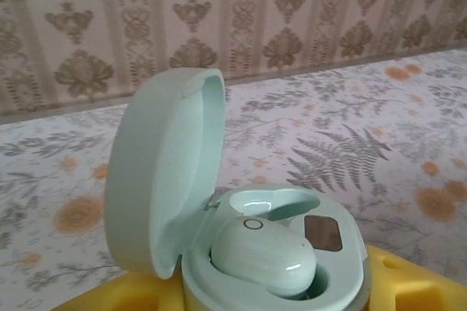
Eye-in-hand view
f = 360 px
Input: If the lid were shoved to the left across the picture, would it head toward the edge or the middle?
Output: the edge
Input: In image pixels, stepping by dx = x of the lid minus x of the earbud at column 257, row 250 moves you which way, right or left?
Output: left
